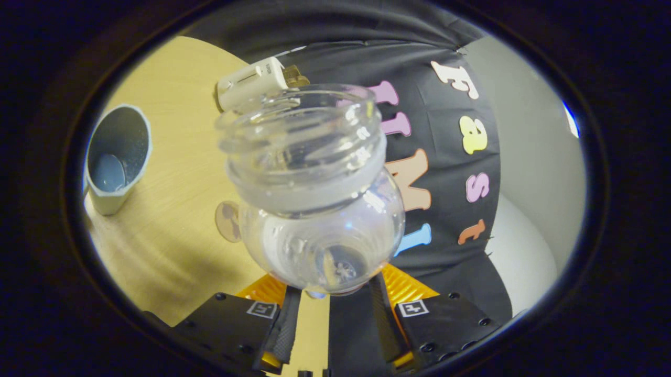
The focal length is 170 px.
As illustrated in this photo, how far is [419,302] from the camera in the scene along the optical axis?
0.06m

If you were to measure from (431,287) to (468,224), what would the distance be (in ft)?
1.72

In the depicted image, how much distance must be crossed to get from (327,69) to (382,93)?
299 mm

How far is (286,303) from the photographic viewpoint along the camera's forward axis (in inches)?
2.81

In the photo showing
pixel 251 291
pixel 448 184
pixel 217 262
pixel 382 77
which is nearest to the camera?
pixel 251 291

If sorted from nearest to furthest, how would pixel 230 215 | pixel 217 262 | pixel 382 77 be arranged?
pixel 217 262 < pixel 230 215 < pixel 382 77

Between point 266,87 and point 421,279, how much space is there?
1.31 m

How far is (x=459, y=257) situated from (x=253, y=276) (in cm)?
123.2

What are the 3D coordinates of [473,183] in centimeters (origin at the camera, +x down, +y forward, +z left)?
(-7.9, 78.7, -79.2)

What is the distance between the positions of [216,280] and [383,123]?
2.756 ft

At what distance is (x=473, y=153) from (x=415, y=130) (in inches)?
16.41

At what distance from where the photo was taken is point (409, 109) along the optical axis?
2.232 ft

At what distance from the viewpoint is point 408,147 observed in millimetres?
734

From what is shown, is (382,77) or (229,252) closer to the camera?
(229,252)

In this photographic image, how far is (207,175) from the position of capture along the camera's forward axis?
23.4 centimetres

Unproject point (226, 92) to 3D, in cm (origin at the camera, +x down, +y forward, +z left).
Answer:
(-25.9, 24.6, 24.8)

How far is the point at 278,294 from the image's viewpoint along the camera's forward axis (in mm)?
81

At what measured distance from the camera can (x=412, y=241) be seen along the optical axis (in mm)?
875

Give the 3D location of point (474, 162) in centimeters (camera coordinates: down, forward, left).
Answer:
(-21.9, 75.1, -77.9)

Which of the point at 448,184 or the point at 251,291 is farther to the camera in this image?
the point at 448,184

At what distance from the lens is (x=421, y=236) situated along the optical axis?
869 mm

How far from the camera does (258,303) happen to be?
0.06 metres

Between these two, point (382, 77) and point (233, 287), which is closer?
point (233, 287)
